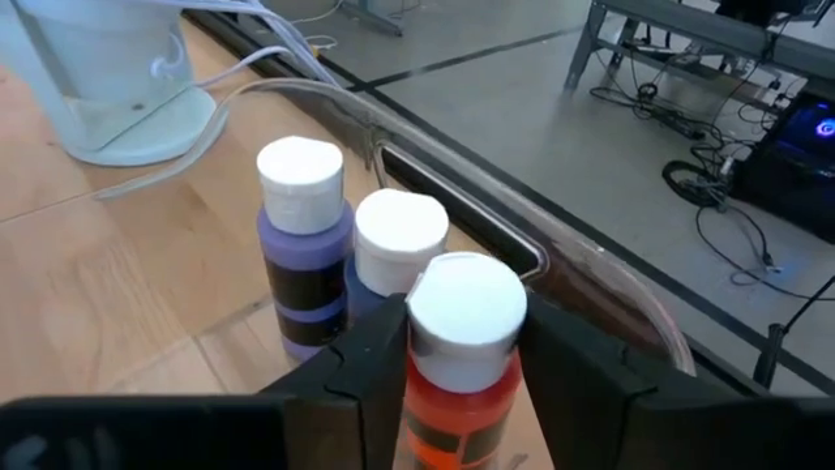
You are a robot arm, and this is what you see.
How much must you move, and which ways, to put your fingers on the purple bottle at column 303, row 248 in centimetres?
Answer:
4.7 to the left, 0.6 up, 2.8 forward
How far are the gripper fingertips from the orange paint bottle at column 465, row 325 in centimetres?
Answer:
1.9
